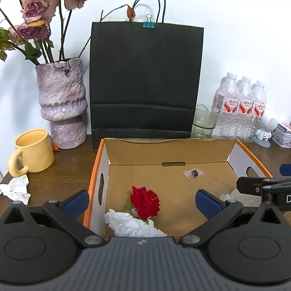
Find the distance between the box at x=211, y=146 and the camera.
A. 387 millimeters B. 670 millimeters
A.
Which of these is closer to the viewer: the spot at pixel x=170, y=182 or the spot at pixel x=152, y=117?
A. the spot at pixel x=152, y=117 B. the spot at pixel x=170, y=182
B.
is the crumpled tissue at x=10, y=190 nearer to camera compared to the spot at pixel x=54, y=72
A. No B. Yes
B.
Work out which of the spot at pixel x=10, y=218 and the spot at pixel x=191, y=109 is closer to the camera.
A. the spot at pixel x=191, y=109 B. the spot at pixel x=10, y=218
B.
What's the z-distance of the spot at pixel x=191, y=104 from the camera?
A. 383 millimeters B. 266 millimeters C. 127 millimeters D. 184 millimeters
A.
